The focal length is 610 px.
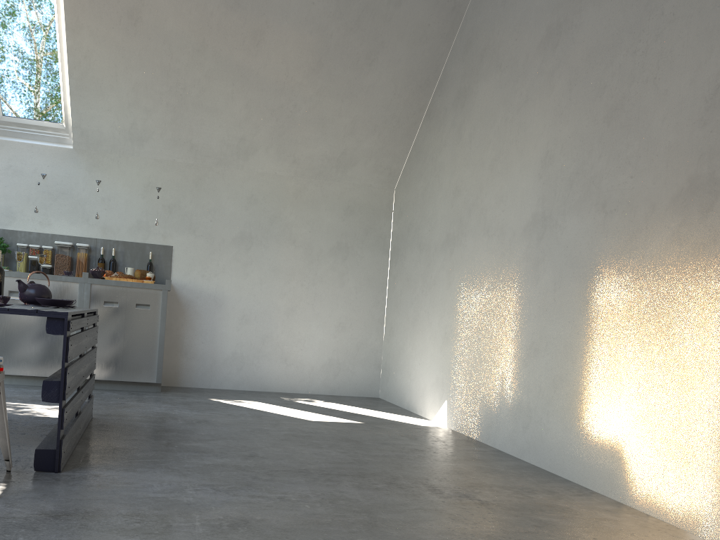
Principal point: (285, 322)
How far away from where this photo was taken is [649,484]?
3.15 meters

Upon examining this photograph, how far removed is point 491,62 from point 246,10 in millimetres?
2121

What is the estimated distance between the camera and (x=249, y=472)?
131 inches

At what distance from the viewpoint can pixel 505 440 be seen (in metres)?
4.44

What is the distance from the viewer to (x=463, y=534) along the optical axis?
2.61 meters

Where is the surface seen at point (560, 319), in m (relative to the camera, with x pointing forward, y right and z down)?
(3.92, 1.77, -0.02)

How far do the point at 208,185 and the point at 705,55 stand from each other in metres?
4.53

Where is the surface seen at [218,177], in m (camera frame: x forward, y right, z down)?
(6.53, -0.68, -1.54)

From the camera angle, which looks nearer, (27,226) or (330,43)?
(330,43)

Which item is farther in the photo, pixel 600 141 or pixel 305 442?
pixel 305 442

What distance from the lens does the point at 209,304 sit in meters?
6.55

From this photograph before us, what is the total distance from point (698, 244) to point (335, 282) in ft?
13.5

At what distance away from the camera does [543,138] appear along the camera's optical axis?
13.9ft

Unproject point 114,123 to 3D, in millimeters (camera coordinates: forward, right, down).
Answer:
(6056, -1644, -1960)

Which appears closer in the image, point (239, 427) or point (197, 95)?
point (239, 427)

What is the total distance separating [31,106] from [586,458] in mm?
5677

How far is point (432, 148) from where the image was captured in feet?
19.7

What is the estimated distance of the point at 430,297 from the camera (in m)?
5.82

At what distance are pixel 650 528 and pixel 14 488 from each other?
2.95 m

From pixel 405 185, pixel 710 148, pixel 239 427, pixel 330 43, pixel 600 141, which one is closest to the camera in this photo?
pixel 710 148

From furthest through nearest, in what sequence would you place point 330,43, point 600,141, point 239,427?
1. point 330,43
2. point 239,427
3. point 600,141

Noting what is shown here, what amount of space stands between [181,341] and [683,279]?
4649 millimetres

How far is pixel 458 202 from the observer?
5.41 m
